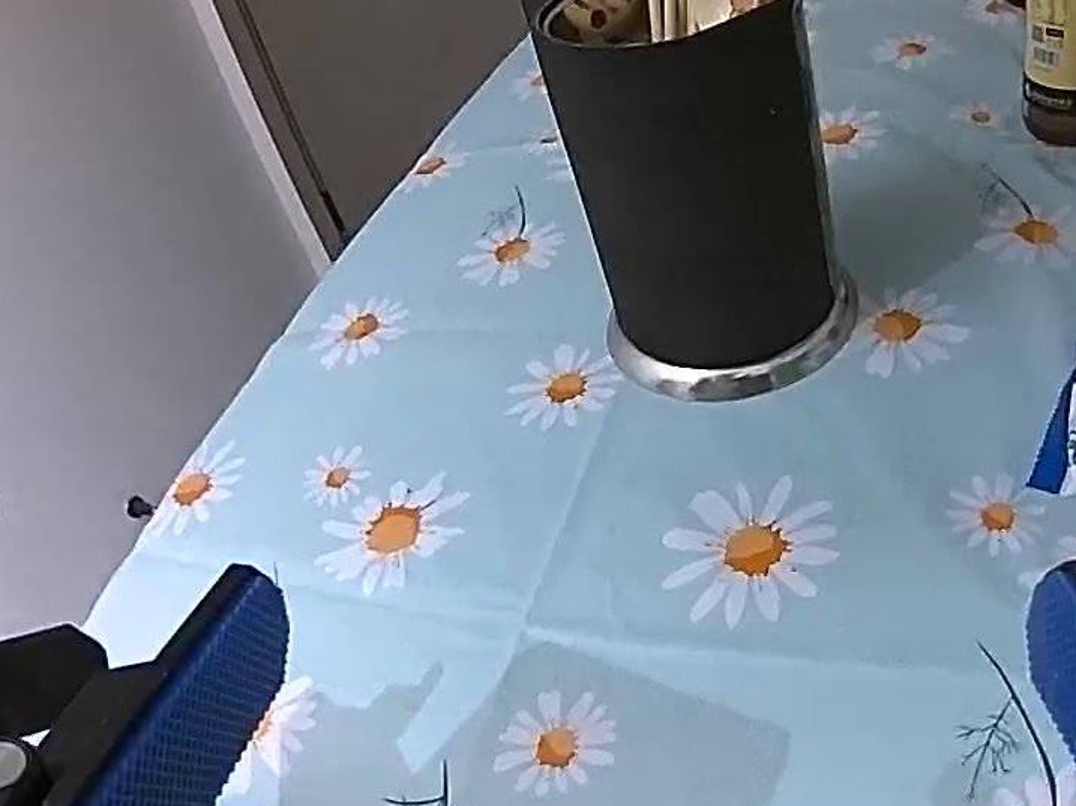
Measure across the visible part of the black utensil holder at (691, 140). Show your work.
Physical size ≈ 9.9 cm
Edges: (581, 199), (822, 158)
Size in the image = √((822 - 581)² + (199 - 158)²) = 244 px
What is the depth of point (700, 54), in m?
0.312
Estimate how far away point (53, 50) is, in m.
1.338
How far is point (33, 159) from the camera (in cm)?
132.3
